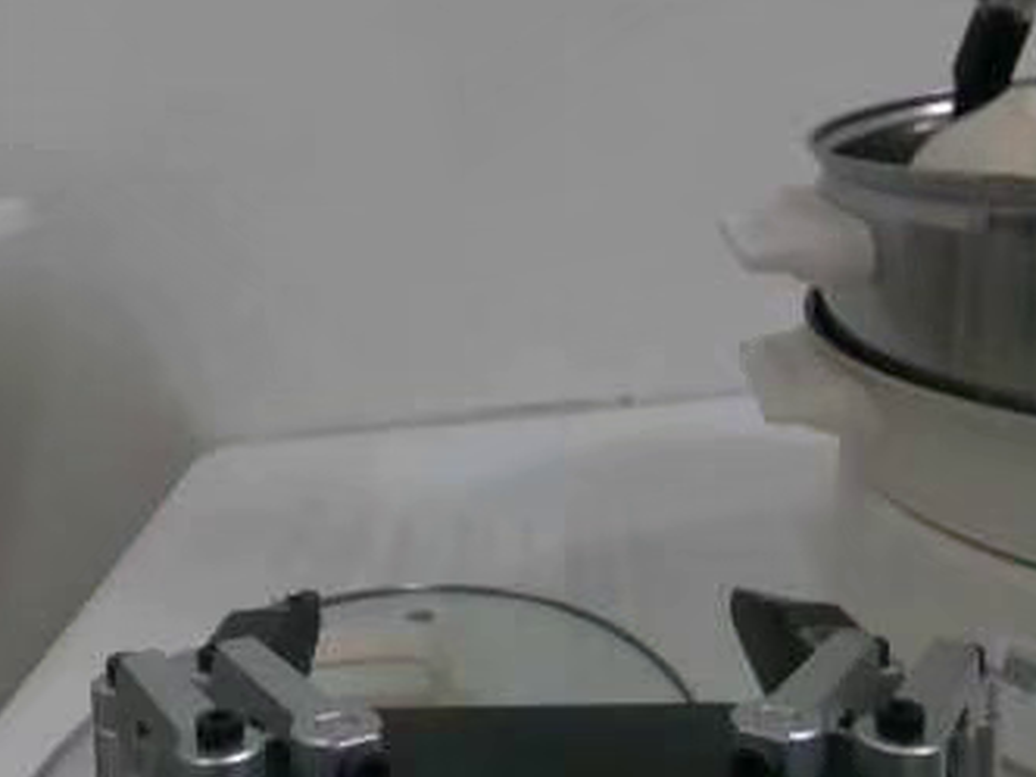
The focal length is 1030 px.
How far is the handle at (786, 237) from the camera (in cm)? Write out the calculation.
True span ≈ 5.5 cm
Edges: (725, 237), (872, 237)
Apparent span = 872 - 725 = 147 px
Distance = focal length × true span / apparent span = 1030 × 5.5 / 147 = 38.5 cm
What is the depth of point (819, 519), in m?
0.565
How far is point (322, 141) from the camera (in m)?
0.703
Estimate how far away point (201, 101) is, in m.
0.698
